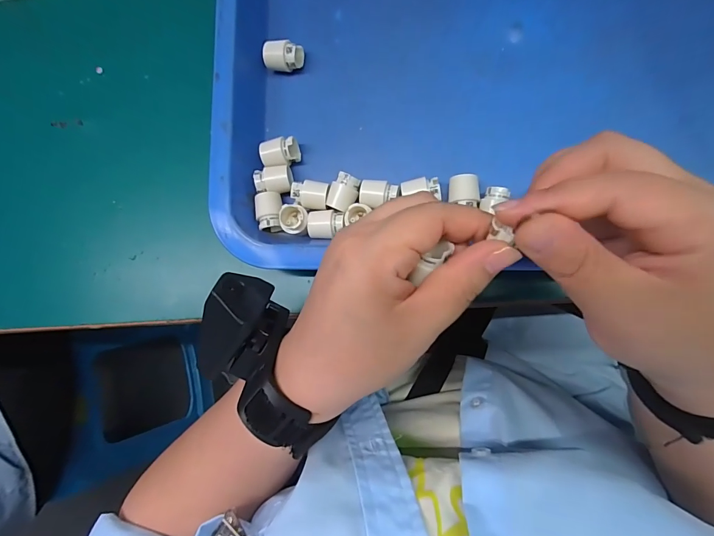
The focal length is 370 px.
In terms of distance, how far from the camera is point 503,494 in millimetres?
192

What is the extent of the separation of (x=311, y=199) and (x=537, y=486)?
0.223 meters

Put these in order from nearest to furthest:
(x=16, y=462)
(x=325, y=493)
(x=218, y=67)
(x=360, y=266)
1. (x=360, y=266)
2. (x=325, y=493)
3. (x=218, y=67)
4. (x=16, y=462)

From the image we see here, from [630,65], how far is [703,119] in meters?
0.063

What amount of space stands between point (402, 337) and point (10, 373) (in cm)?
57.2

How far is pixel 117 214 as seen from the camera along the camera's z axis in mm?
551

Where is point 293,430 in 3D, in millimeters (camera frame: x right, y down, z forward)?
(-31, 80, 183)

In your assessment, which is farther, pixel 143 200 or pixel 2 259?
pixel 143 200

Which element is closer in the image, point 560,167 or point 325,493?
point 560,167

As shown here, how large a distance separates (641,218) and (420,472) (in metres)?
0.171

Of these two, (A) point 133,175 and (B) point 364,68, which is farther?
(A) point 133,175

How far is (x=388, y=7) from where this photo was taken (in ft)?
0.960

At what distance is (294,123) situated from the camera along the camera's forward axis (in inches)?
11.81

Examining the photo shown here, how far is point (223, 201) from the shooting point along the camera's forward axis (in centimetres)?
26.5

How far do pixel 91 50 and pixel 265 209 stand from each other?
407mm

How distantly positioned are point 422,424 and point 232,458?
0.140m

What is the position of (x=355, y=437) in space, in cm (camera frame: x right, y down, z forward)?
(-0.1, 11.1, 24.3)

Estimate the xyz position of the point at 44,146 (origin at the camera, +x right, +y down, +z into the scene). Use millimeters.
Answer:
(-387, -150, 459)

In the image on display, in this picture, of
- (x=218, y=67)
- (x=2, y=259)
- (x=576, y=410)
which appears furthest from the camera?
(x=2, y=259)

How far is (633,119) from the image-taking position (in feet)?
0.898

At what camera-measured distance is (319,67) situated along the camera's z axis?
299mm

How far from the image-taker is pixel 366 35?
29.4 cm

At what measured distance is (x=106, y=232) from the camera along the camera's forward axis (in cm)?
54.2
